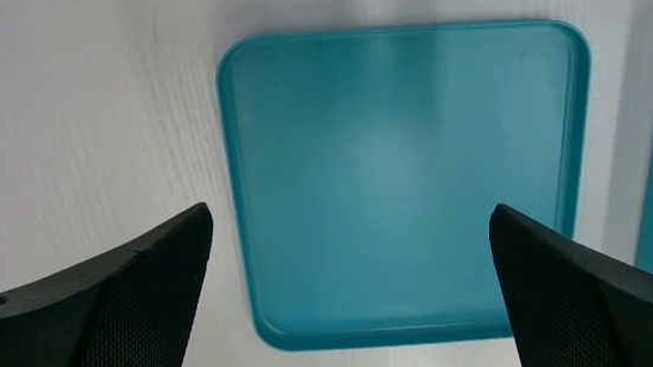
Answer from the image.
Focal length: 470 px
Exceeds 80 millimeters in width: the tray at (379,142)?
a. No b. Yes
b
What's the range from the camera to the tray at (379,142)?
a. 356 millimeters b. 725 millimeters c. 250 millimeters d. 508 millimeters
c
